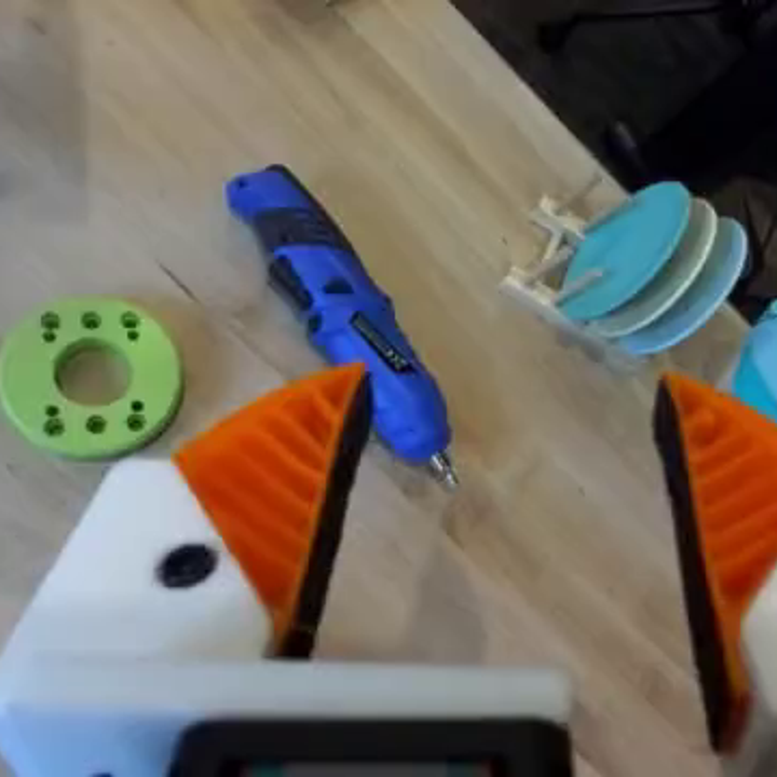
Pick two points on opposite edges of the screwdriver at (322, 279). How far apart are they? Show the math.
True size ≈ 22.4 cm
Edges: (251, 173), (452, 470)
Size in pixels = √((452 - 251)² + (470 - 173)²) = 359 px
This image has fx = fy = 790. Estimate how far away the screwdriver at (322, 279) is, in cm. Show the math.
Depth = focal length · true size / size in pixels = 790 · 22.4 / 359 = 49.3 cm
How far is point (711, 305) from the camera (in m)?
0.511
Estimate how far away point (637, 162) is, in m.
1.891
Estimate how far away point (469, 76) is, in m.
0.625
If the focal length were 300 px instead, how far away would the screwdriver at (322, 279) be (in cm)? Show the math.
Depth = focal length · true size / size in pixels = 300 · 22.4 / 359 = 18.7 cm
